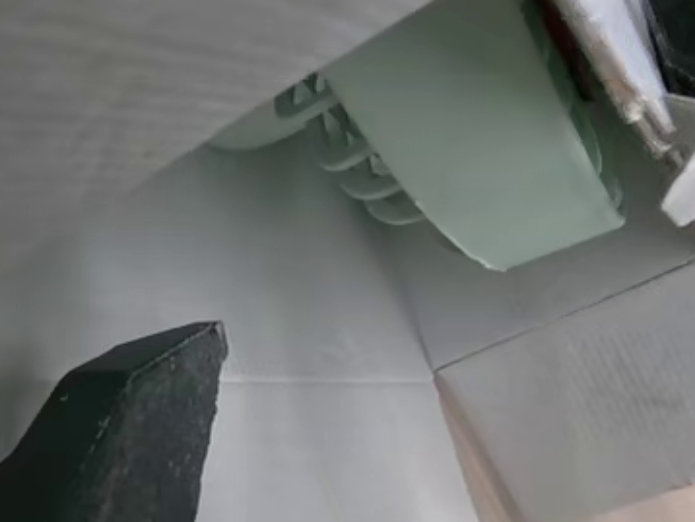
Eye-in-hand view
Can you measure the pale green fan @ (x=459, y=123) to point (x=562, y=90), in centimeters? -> 1.4 centimeters
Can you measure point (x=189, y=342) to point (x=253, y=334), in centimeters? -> 5.1 centimeters
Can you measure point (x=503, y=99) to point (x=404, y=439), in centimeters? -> 10.3 centimeters
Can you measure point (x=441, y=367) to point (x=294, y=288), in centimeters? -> 6.2 centimeters
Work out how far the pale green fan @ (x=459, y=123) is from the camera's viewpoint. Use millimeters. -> 104 millimeters
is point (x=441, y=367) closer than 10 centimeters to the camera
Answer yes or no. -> no
